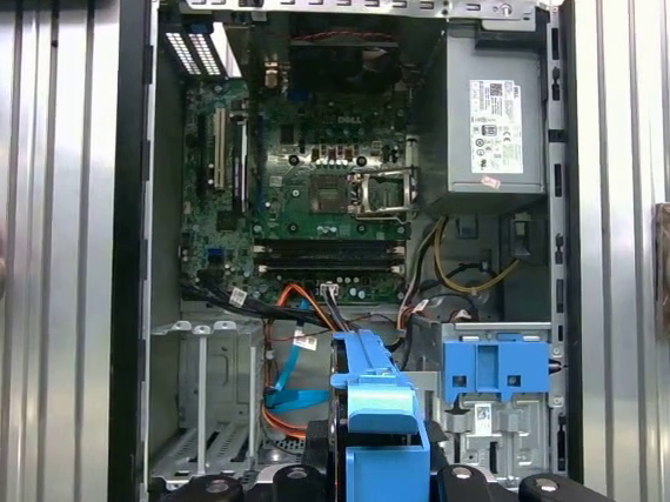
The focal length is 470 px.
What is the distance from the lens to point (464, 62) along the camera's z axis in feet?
1.259

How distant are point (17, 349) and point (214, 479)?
518 mm

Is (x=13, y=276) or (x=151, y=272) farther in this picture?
(x=13, y=276)

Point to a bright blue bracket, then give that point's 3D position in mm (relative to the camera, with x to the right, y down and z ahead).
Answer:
(379,448), at (11, 50, 116)

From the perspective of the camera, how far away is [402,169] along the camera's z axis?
1.674 ft

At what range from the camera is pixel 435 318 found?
49.8cm

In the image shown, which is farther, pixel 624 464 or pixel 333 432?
pixel 624 464

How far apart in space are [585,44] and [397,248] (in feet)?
1.136

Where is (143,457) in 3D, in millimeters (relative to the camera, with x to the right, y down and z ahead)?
(-143, 155, 343)

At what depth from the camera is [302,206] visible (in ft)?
1.680

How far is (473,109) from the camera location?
1.248ft

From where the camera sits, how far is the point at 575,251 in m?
0.360

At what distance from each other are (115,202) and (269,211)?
0.185m

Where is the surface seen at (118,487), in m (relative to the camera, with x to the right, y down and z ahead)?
(-0.159, 0.173, 0.336)

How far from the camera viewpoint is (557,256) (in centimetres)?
36.4

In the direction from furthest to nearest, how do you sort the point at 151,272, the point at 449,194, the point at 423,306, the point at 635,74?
the point at 635,74, the point at 423,306, the point at 449,194, the point at 151,272

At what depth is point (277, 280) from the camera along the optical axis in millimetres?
499

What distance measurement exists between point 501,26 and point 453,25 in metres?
0.038
